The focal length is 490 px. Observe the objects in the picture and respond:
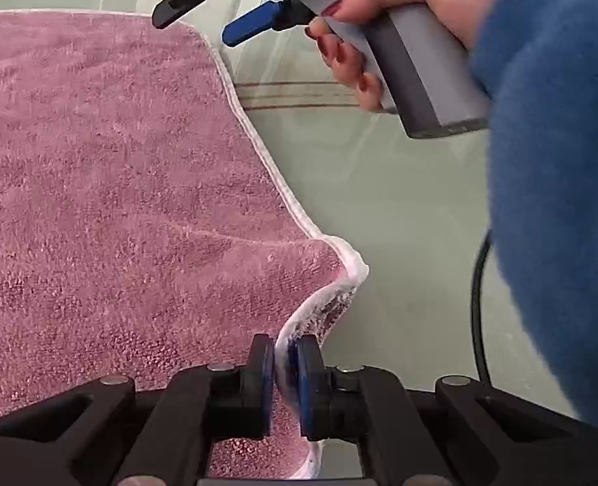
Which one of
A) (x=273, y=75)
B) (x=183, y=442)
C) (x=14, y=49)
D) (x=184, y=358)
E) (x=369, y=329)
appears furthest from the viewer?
(x=273, y=75)

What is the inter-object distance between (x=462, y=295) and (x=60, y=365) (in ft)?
0.613

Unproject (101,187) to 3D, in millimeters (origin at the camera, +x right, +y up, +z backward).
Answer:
(-85, 24, -199)

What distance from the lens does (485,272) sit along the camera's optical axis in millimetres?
260

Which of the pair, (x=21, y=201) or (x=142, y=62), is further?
(x=142, y=62)

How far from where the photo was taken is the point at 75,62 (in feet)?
0.836

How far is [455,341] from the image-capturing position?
21.5 cm

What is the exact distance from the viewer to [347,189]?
10.35 inches

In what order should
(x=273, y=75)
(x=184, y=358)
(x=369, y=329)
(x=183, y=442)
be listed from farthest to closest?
(x=273, y=75) > (x=369, y=329) > (x=184, y=358) > (x=183, y=442)

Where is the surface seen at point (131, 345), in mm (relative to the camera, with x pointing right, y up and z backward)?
(-56, -34, -155)

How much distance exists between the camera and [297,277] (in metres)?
0.186

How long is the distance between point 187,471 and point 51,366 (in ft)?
0.328

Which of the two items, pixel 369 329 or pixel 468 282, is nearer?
pixel 369 329

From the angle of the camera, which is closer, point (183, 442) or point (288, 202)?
point (183, 442)

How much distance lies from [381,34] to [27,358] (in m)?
0.185

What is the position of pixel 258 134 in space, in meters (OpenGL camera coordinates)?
(-0.022, 0.059, -0.261)

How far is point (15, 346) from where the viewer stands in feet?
0.456

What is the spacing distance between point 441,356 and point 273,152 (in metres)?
0.136

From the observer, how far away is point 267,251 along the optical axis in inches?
7.65

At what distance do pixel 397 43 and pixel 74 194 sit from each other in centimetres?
14.9

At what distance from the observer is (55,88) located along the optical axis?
233 millimetres

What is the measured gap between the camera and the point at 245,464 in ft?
0.473

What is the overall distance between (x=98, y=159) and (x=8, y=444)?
17.0 centimetres
